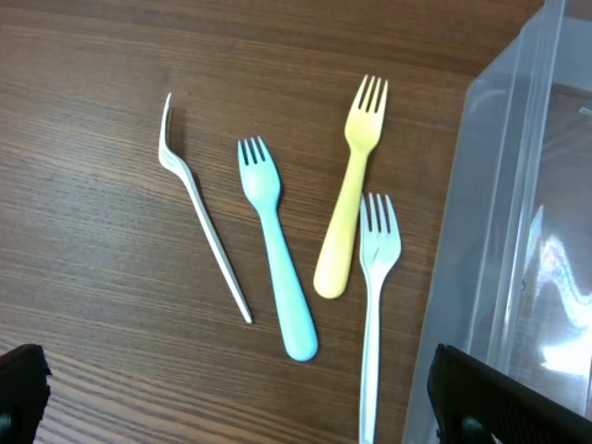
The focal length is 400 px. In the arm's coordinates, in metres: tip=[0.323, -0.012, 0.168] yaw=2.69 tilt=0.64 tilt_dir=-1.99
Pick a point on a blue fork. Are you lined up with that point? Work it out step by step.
Blue fork: at (259, 176)
Spot straight below the gripper: (243, 321)
Error right in the picture ≈ 0.011 m
Error up in the picture ≈ 0.097 m
Picture right, in the arm's axes = (cos(yaw), sin(yaw)) = (cos(2.69), sin(2.69)) = (-0.900, 0.436)
Picture up, in the arm's axes = (-sin(yaw), cos(yaw)) = (-0.436, -0.900)
Move = error right * picture right + error up * picture up = 0.011 * (-0.900, 0.436) + 0.097 * (-0.436, -0.900) = (-0.052, -0.083) m
New position = tip + move = (0.323, -0.012) + (-0.052, -0.083) = (0.271, -0.095) m
Length of the move = sqrt((-0.052)^2 + (-0.083)^2) = 0.098 m
Lined up (within 0.02 m)? 0.098 >= 0.02, so no
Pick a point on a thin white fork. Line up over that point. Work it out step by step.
Thin white fork: at (380, 241)
Spot straight below the gripper: (243, 321)
Error right in the picture ≈ 0.091 m
Error up in the picture ≈ 0.054 m
Picture right, in the arm's axes = (cos(yaw), sin(yaw)) = (cos(2.69), sin(2.69)) = (-0.900, 0.436)
Picture up, in the arm's axes = (-sin(yaw), cos(yaw)) = (-0.436, -0.900)
Move = error right * picture right + error up * picture up = 0.091 * (-0.900, 0.436) + 0.054 * (-0.436, -0.900) = (-0.105, -0.009) m
New position = tip + move = (0.323, -0.012) + (-0.105, -0.009) = (0.218, -0.021) m
Length of the move = sqrt((-0.105)^2 + (-0.009)^2) = 0.105 m
Lined up to begin with (within 0.02 m)? 0.105 >= 0.02, so no
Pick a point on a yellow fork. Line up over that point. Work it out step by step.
Yellow fork: at (366, 115)
Spot straight below the gripper: (243, 321)
Error right in the picture ≈ 0.087 m
Error up in the picture ≈ 0.146 m
Picture right, in the arm's axes = (cos(yaw), sin(yaw)) = (cos(2.69), sin(2.69)) = (-0.900, 0.436)
Picture up, in the arm's axes = (-sin(yaw), cos(yaw)) = (-0.436, -0.900)
Move = error right * picture right + error up * picture up = 0.087 * (-0.900, 0.436) + 0.146 * (-0.436, -0.900) = (-0.142, -0.093) m
New position = tip + move = (0.323, -0.012) + (-0.142, -0.093) = (0.181, -0.105) m
Length of the move = sqrt((-0.142)^2 + (-0.093)^2) = 0.170 m
Lined up to begin with (within 0.02 m)? 0.170 >= 0.02, so no
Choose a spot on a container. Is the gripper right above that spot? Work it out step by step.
Container: at (530, 297)
Spot straight below the gripper: (243, 321)
Error right in the picture ≈ 0.195 m
Error up in the picture ≈ 0.018 m
Picture right, in the arm's axes = (cos(yaw), sin(yaw)) = (cos(2.69), sin(2.69)) = (-0.900, 0.436)
Picture up, in the arm's axes = (-sin(yaw), cos(yaw)) = (-0.436, -0.900)
Move = error right * picture right + error up * picture up = 0.195 * (-0.900, 0.436) + 0.018 * (-0.436, -0.900) = (-0.183, 0.069) m
New position = tip + move = (0.323, -0.012) + (-0.183, 0.069) = (0.140, 0.057) m
Length of the move = sqrt((-0.183)^2 + 0.069^2) = 0.196 m
Lined up (within 0.02 m)? 0.196 >= 0.02, so no
